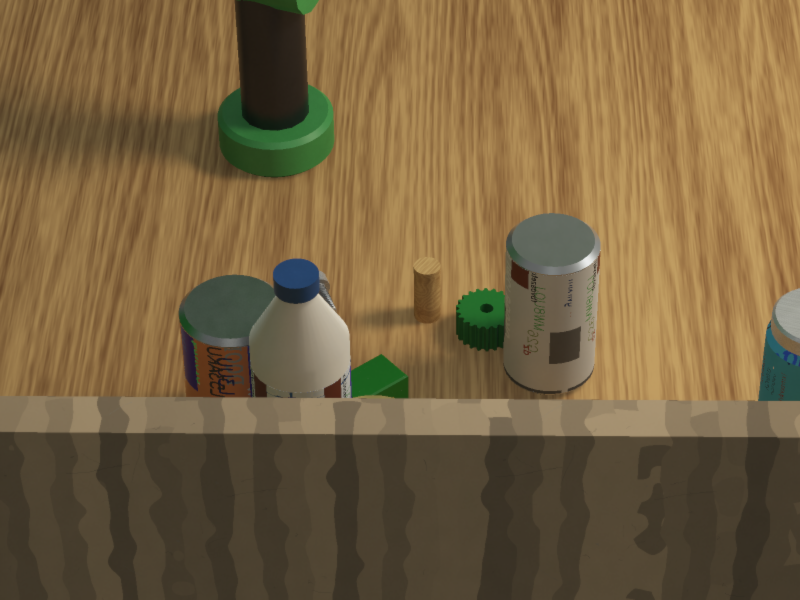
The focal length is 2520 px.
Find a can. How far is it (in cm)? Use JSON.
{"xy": [551, 303], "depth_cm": 174.6}
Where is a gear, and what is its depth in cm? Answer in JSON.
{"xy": [481, 319], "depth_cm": 183.8}
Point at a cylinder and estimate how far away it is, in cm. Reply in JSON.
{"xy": [427, 290], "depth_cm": 184.7}
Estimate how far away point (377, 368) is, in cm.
176.9
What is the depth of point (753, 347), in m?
1.846
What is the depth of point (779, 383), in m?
1.689
